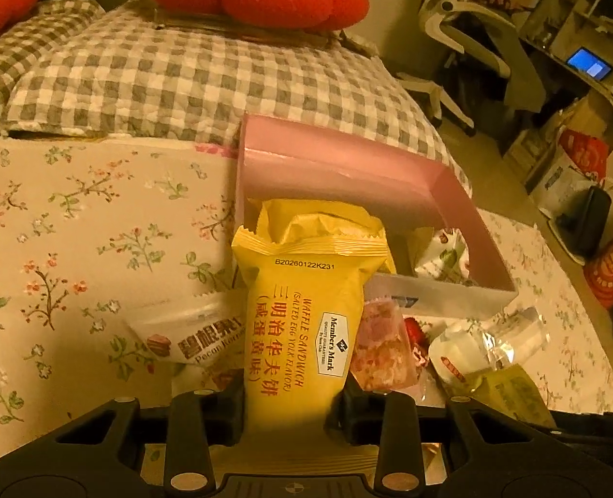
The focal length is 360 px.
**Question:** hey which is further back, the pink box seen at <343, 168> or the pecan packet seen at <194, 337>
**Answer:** The pink box is deeper.

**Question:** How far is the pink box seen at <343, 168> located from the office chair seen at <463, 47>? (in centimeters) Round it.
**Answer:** Looks like 150 cm.

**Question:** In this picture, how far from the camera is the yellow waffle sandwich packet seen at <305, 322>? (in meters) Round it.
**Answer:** It's roughly 0.13 m from the lens.

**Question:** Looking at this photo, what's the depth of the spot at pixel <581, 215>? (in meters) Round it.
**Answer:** It's 1.32 m away.

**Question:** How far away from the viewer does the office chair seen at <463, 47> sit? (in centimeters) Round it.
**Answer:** I'd say 140 cm.

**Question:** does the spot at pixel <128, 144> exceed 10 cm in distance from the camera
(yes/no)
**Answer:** yes

